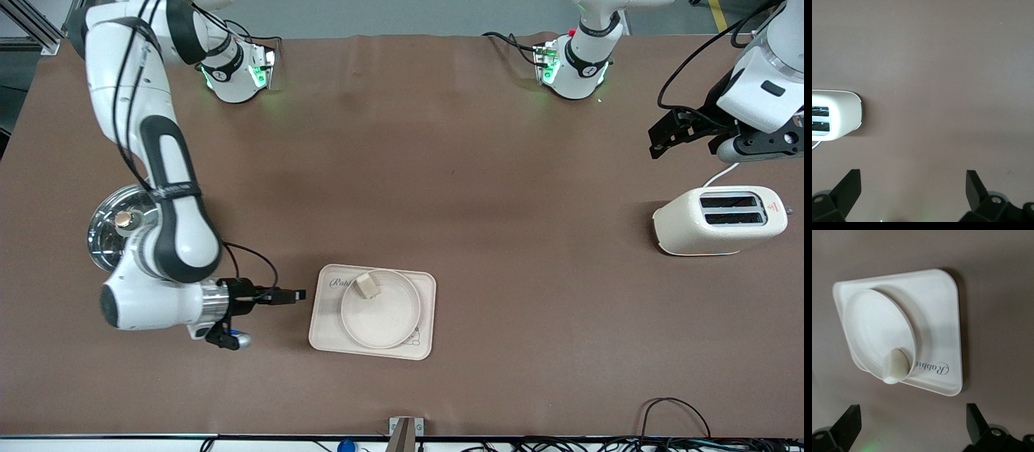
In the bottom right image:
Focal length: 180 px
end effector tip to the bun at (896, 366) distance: 188 millimetres.
